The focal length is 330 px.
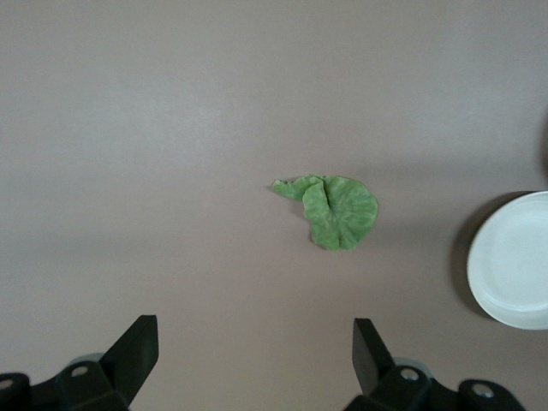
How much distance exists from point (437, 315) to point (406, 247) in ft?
0.39

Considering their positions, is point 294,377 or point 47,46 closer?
point 47,46

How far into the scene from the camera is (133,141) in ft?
1.51

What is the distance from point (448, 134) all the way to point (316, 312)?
31.5 centimetres

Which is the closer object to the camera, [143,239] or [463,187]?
[463,187]

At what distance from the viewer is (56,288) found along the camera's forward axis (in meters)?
0.51

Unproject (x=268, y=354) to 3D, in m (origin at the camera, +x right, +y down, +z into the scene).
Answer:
(-0.013, 0.228, 0.518)

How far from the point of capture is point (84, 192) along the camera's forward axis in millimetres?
478

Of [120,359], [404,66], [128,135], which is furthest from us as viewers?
[128,135]

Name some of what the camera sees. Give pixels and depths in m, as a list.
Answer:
- beige-pink plate (514, 261): 0.463 m
- lettuce (331, 207): 0.464 m

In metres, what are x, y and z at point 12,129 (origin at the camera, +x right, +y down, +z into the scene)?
(-0.372, -0.112, 0.464)

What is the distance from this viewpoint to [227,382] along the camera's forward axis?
530 millimetres

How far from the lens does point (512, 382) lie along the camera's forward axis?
1.682 feet

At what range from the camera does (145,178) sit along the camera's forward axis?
47.1 centimetres

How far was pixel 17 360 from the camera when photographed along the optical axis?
534 mm

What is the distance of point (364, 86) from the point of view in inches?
17.26

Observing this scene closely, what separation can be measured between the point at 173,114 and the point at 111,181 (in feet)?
0.43

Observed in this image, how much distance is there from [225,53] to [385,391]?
439mm
